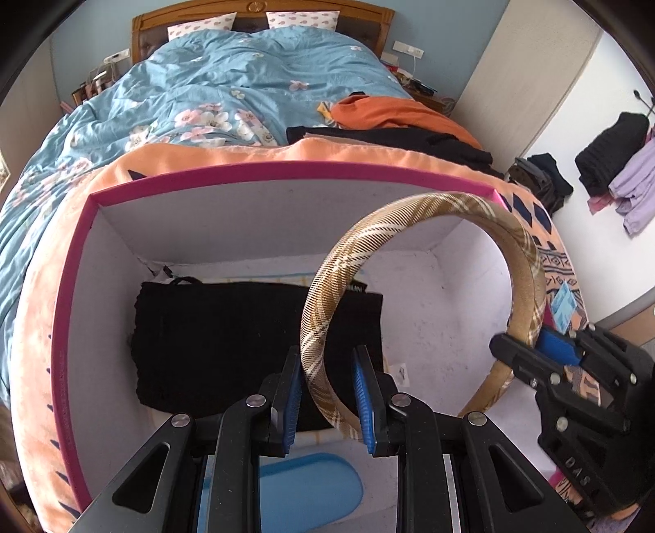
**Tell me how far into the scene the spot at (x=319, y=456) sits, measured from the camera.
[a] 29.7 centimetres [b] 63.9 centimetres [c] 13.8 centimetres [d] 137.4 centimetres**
c

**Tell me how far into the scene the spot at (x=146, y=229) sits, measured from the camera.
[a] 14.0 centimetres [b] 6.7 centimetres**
a

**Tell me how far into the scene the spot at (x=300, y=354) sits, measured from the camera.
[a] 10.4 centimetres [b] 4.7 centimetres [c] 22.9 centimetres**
a

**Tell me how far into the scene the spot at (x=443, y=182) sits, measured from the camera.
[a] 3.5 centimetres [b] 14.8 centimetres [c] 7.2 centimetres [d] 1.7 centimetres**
b

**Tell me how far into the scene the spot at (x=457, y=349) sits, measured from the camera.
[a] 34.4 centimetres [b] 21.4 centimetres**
b

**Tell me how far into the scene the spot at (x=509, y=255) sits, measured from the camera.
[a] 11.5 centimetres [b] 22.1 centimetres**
a

